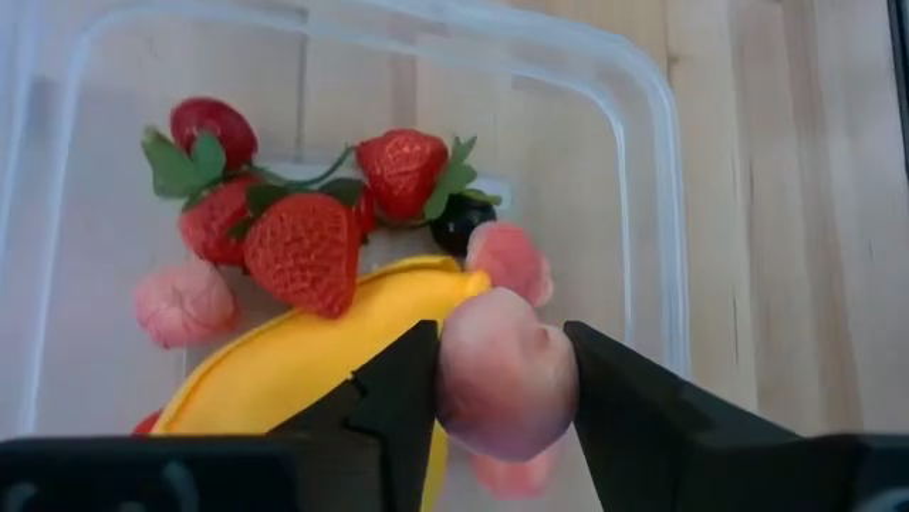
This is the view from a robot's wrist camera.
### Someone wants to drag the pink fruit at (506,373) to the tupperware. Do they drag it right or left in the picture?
right

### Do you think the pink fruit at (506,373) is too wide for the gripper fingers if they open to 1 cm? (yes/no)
yes

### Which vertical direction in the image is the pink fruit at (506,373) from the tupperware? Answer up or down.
down

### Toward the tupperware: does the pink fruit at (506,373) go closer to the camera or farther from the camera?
farther

